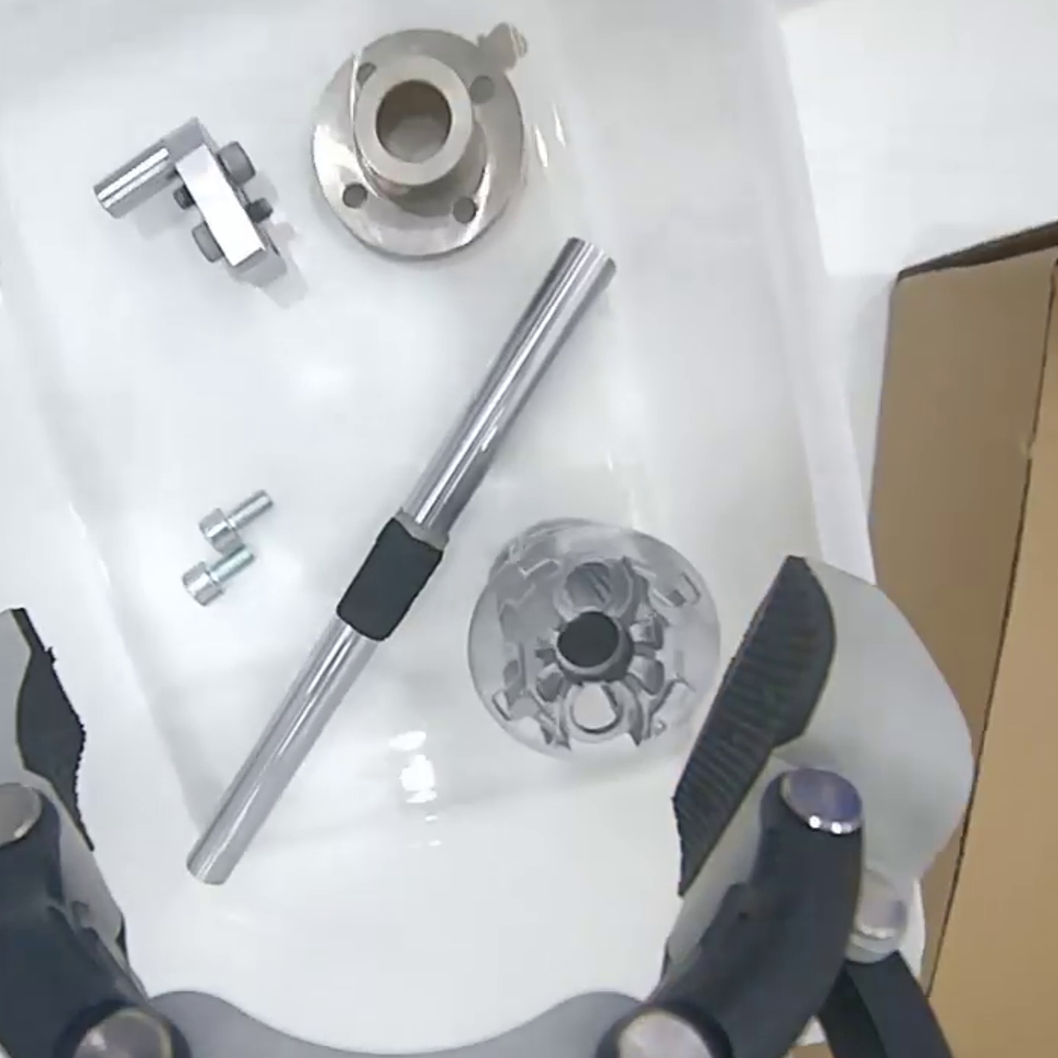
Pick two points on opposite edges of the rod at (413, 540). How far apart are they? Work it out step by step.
Actual span ≈ 24.4 cm
Opposite edges: (208, 882), (592, 245)
Span in pixels = √((592 − 208)² + (882 − 245)²) = 744 px
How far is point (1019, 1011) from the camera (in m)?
0.244
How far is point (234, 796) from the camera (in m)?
0.249
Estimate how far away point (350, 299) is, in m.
0.215
